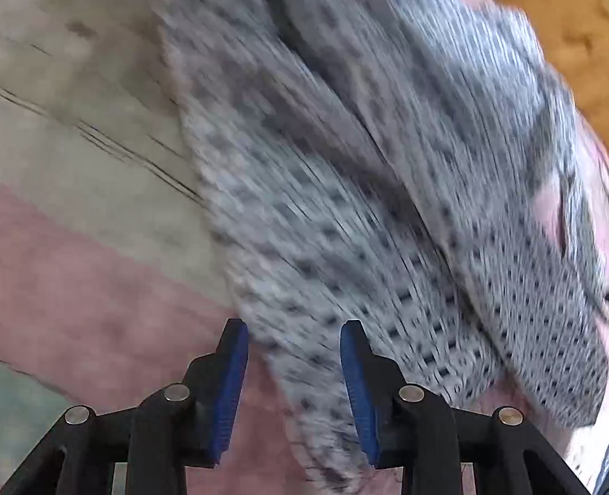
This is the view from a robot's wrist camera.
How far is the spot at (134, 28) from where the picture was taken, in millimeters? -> Around 129 millimeters.
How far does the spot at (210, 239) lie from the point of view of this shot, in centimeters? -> Somewhere near 13.7 centimeters.
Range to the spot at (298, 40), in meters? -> The spot at (298, 40) sits about 0.162 meters away.
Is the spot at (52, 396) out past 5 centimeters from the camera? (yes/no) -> Yes
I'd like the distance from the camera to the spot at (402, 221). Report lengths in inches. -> 7.2 inches from the camera.
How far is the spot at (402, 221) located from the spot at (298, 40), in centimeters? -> About 11.6 centimeters, straight-line.
